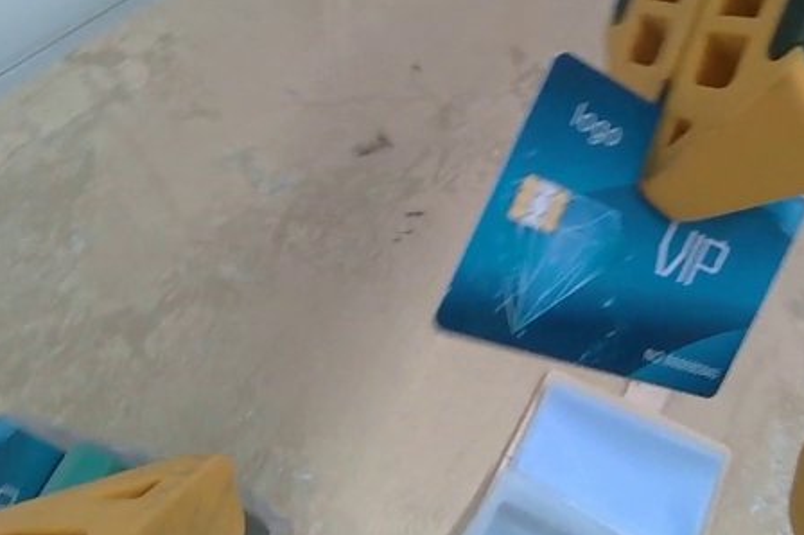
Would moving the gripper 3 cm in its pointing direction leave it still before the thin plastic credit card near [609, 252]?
yes

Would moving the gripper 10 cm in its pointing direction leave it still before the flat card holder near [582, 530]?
yes

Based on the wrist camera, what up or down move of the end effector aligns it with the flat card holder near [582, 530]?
down: 21 cm

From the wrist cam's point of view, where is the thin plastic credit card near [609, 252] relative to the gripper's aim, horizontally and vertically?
right: 2 cm; up: 1 cm

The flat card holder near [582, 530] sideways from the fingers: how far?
right: 4 cm

